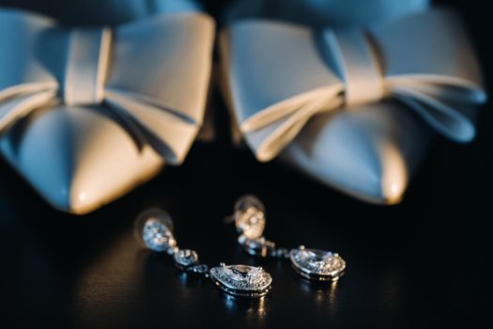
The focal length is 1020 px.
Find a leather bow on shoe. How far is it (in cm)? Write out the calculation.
Position in the image: (349, 86)
Opposite edges: (229, 95), (479, 78)
Size in the image = √((479 - 229)² + (95 - 78)²) = 251 px
Real size ≈ 8.7 cm
Distance = focal length · real size / size in the image = 1020 · 8.7 / 251 = 35.4 cm
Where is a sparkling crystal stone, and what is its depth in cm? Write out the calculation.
Position in the image: (241, 280)
Opposite edges: (210, 274), (270, 284)
Size in the image = √((270 - 210)² + (284 - 274)²) = 61 px
Real size ≈ 1.8 cm
Distance = focal length · real size / size in the image = 1020 · 1.8 / 61 = 30.1 cm
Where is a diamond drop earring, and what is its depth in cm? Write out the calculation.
Position in the image: (190, 262)
Opposite edges: (135, 223), (265, 294)
Size in the image = √((265 - 135)² + (294 - 223)²) = 148 px
Real size ≈ 4.5 cm
Distance = focal length · real size / size in the image = 1020 · 4.5 / 148 = 31.0 cm
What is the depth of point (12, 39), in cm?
34.9
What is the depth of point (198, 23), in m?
0.360
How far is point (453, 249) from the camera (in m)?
0.320
